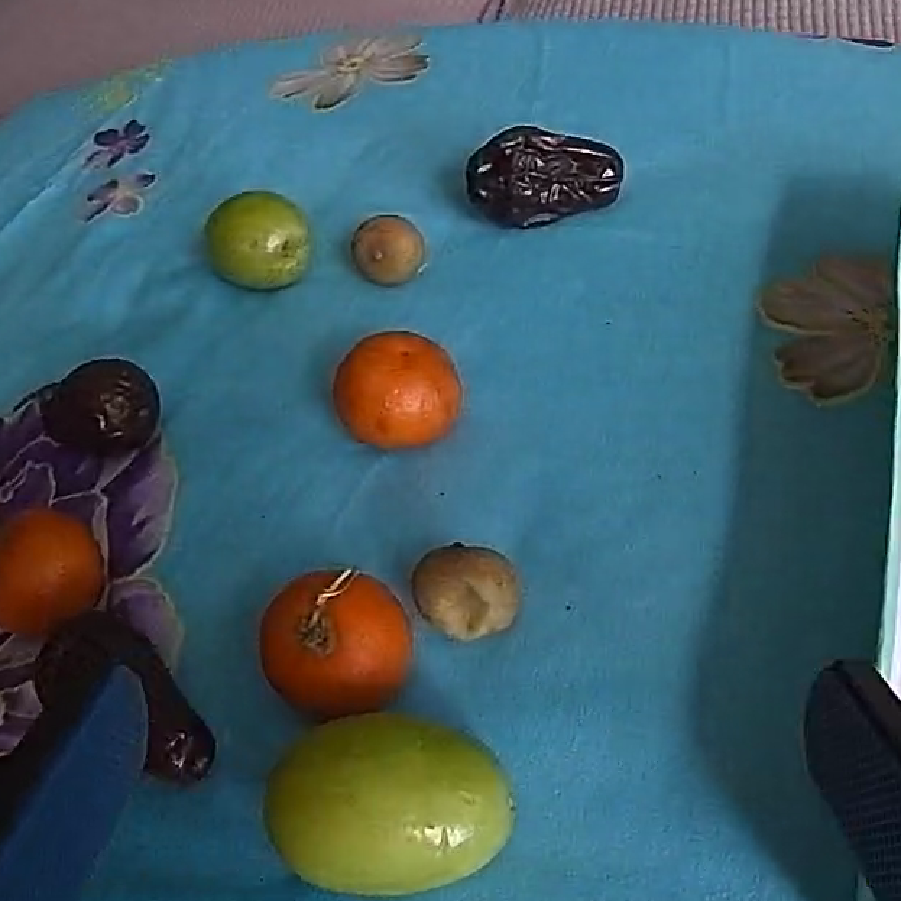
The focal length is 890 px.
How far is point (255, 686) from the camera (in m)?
0.21
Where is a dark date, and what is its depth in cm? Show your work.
Location: (544, 175)
Endpoints: (464, 171), (622, 187)
Size in the image = √((622 - 464)² + (187 - 171)²) = 159 px
True size ≈ 5.8 cm
Distance from the camera = focal length × true size / size in the image = 890 × 5.8 / 159 = 32.5 cm
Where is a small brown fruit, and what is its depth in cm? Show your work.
Location: (464, 587)
Endpoints: (411, 592), (522, 592)
Size in the image = 522 - 411 = 111 px
True size ≈ 2.6 cm
Distance from the camera = focal length × true size / size in the image = 890 × 2.6 / 111 = 20.8 cm
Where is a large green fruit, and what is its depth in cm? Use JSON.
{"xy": [386, 803], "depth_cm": 15.6}
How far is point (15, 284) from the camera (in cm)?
37.3
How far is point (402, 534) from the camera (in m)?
0.23
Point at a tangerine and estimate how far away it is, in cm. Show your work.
Location: (333, 641)
Endpoints: (258, 656), (411, 630)
Size in the image = √((411 - 258)² + (656 - 630)²) = 155 px
True size ≈ 3.6 cm
Distance from the camera = focal length × true size / size in the image = 890 × 3.6 / 155 = 20.7 cm
